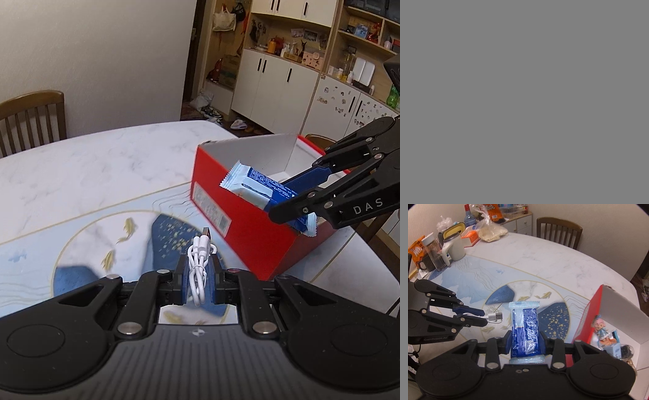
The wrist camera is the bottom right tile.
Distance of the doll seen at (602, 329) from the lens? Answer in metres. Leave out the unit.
0.233
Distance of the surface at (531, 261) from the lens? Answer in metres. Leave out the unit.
0.390
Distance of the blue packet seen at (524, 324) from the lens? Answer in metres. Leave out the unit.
0.136
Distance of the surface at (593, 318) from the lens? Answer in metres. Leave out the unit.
0.169
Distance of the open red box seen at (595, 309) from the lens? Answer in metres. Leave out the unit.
0.182
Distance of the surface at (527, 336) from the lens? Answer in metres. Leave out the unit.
0.129
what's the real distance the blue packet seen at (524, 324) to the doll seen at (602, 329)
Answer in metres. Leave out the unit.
0.212
